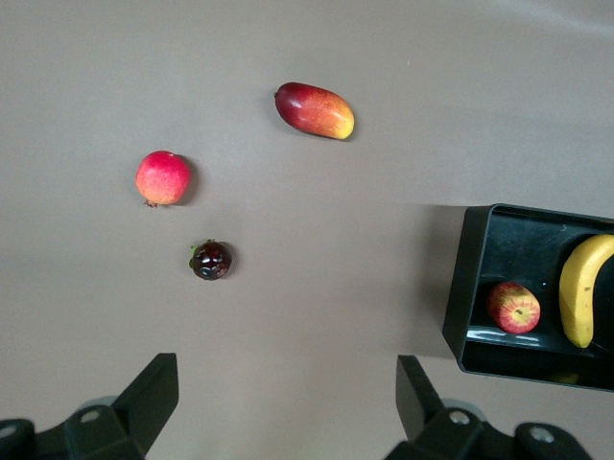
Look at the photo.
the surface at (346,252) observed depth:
0.603 m.
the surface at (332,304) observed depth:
0.615 m.
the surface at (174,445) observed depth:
0.656 m.
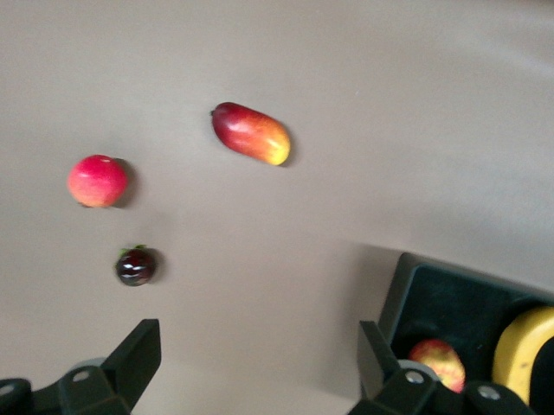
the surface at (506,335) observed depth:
0.473 m.
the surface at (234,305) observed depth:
0.544 m.
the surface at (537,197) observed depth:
0.464 m.
